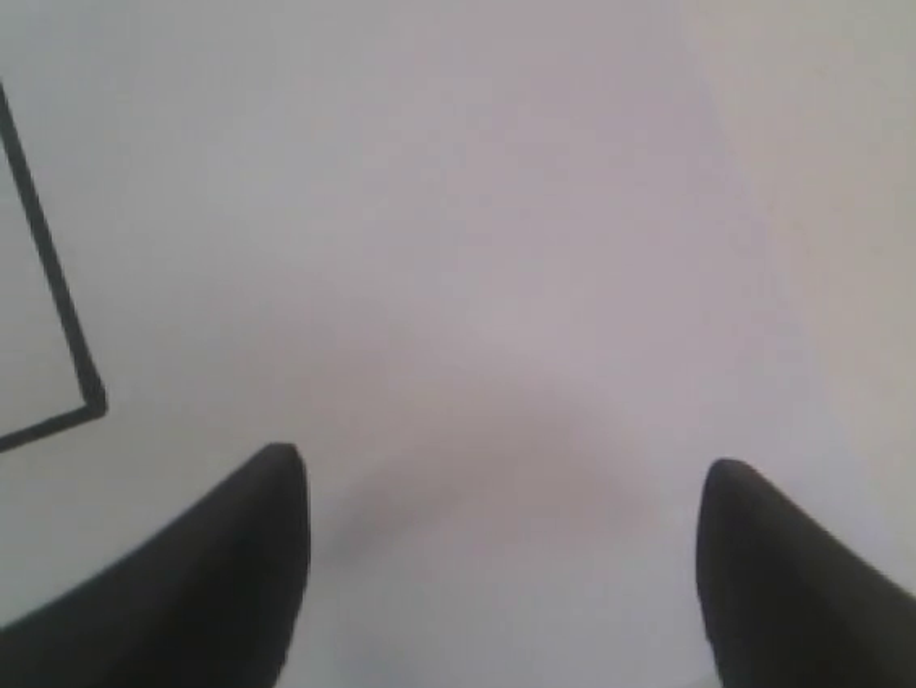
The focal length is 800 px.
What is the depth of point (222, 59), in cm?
15.2
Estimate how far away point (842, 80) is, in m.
0.156
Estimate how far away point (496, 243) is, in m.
0.149
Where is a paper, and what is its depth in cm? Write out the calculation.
Pixel: (432, 238)
Edges: (106, 375), (818, 375)
Apparent span = 818 - 106 = 712 px
Physical span ≈ 12.9 cm
Distance = focal length × physical span / apparent span = 800 × 12.9 / 712 = 14.5 cm
